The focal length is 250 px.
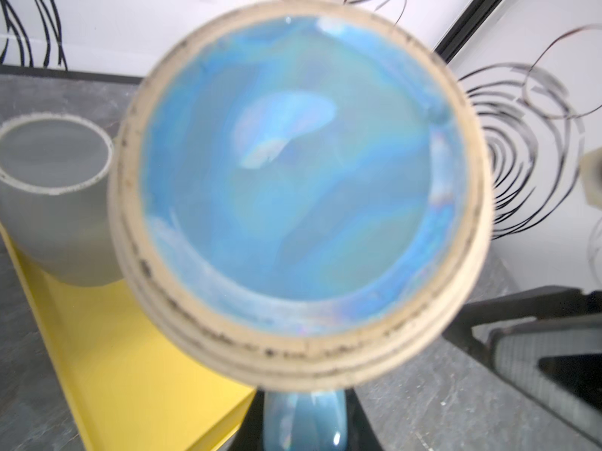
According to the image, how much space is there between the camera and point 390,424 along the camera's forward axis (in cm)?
24.9

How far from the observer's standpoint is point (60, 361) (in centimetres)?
17.1

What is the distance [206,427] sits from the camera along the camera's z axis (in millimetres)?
190

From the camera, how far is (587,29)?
37.5 cm

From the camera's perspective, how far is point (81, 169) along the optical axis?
150 millimetres

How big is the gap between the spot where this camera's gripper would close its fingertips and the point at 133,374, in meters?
0.166

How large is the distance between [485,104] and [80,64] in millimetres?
658

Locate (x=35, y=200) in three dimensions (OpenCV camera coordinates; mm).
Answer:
(-134, -12, 130)

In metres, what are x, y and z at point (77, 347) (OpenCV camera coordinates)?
(-0.162, 0.083, 0.183)

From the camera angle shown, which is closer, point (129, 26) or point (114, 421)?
point (114, 421)

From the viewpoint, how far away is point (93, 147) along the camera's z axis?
5.95 inches

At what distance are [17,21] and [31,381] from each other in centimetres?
32.2

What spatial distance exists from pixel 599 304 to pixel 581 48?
470mm

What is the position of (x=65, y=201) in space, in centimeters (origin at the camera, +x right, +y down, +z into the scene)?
(-12.5, -1.2, 13.6)

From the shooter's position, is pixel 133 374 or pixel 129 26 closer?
pixel 133 374

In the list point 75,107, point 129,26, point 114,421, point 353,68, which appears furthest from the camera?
point 129,26

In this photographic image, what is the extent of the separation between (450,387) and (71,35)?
576mm

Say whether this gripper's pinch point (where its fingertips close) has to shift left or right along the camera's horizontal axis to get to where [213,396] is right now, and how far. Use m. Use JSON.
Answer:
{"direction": "left", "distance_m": 0.070}

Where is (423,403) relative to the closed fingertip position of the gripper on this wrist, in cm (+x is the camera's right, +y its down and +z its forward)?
(13.5, 13.2, 18.0)

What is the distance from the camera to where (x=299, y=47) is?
0.061 meters

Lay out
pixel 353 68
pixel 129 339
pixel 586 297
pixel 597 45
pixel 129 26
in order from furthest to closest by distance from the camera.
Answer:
pixel 597 45 → pixel 129 26 → pixel 129 339 → pixel 586 297 → pixel 353 68

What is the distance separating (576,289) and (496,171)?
448 millimetres

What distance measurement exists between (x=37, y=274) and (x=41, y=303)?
0.90 inches

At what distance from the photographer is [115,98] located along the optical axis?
289 millimetres

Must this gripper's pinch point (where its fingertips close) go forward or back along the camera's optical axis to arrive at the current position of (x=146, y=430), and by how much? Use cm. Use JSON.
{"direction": "forward", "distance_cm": 8.4}

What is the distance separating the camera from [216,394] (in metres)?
0.202

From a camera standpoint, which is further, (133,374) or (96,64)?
(96,64)
